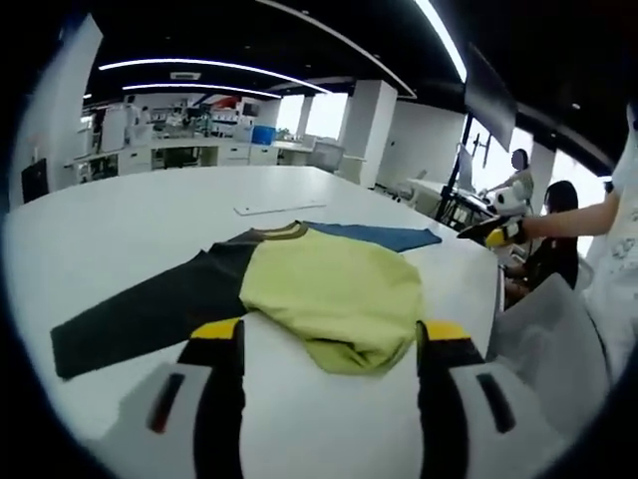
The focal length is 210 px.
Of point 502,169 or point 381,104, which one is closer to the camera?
point 502,169

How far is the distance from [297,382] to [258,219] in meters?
0.395

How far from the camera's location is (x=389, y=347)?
204mm

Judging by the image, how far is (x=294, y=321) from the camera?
8.94 inches

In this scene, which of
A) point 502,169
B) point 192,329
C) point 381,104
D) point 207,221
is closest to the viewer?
point 192,329

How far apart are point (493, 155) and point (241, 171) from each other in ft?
15.013

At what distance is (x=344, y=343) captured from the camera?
0.210 meters

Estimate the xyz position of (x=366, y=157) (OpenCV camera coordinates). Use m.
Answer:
(0.854, -1.682, 4.359)

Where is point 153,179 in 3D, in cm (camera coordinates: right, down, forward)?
(-69.5, -21.7, 59.9)

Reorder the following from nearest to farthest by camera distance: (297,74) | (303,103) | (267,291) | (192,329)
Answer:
(192,329) → (267,291) → (297,74) → (303,103)

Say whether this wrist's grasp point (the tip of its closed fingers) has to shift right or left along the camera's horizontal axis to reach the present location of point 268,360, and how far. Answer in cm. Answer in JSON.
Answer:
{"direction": "left", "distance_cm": 6.1}

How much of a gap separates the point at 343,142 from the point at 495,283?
4726 millimetres

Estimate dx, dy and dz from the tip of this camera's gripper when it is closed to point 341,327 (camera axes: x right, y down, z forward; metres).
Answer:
(0.019, 0.058, 0.101)

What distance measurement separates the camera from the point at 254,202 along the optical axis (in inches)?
22.93

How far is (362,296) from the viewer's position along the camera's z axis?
0.310 meters

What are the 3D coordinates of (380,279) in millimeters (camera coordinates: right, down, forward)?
(94, 82, 360)

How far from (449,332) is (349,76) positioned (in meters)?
5.536

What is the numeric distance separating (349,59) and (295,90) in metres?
3.064

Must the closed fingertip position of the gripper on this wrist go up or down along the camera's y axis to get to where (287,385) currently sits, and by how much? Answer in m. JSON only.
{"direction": "down", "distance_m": 0.102}

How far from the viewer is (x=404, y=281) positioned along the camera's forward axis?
0.350 m

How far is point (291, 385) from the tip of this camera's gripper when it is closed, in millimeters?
116

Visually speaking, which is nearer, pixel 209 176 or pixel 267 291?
pixel 267 291

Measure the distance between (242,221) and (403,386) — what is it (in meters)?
0.450

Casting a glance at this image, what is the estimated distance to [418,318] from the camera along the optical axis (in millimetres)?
280

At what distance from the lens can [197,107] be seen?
431.1 centimetres

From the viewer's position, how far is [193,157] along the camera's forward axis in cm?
261.2

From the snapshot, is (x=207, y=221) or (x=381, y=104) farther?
(x=381, y=104)
